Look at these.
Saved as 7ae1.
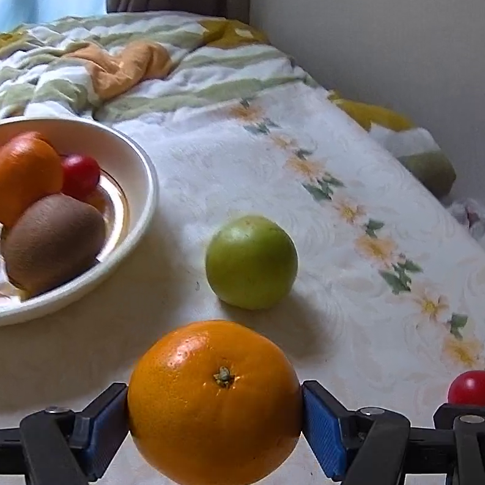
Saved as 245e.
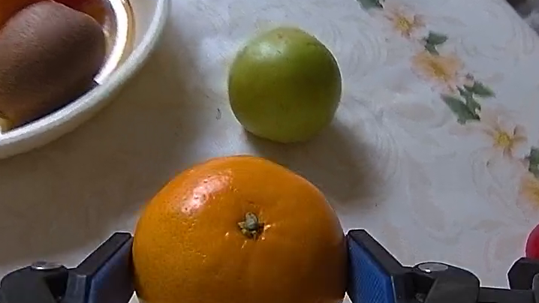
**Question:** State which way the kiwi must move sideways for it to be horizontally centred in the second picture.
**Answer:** right

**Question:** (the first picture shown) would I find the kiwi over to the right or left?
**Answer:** left

